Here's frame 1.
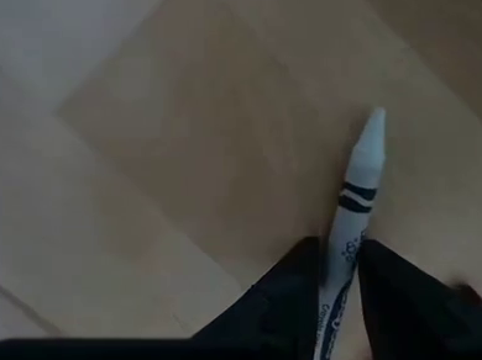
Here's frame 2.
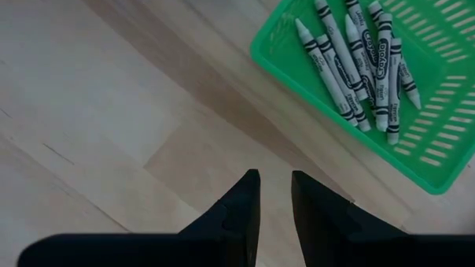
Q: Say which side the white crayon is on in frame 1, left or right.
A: right
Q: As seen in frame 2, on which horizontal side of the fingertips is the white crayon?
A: right
